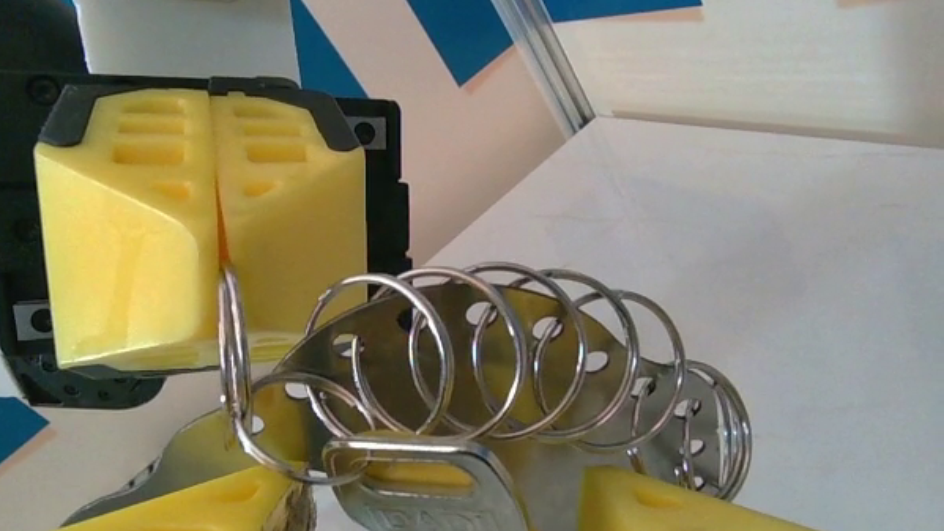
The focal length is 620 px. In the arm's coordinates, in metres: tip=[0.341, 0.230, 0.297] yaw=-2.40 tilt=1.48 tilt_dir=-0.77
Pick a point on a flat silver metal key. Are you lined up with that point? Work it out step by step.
Flat silver metal key: pixel (437, 525)
Where the gripper would land if lowered vertically: (445, 492)
Error right in the picture ≈ 0.000 m
Error up in the picture ≈ -0.006 m
Picture right, in the arm's axes = (cos(yaw), sin(yaw)) = (cos(-2.40), sin(-2.40)) = (-0.737, -0.675)
Picture up, in the arm's axes = (-sin(yaw), cos(yaw)) = (0.675, -0.737)
Move = error right * picture right + error up * picture up = 0.000 * (-0.737, -0.675) + (-0.006) * (0.675, -0.737) = (-0.004, 0.004) m
New position = tip + move = (0.341, 0.230) + (-0.004, 0.004) = (0.337, 0.234) m
Length of the move = sqrt((-0.004)^2 + 0.004^2) = 0.006 m
Lined up (within 0.02 m)? 0.006 < 0.02, so yes
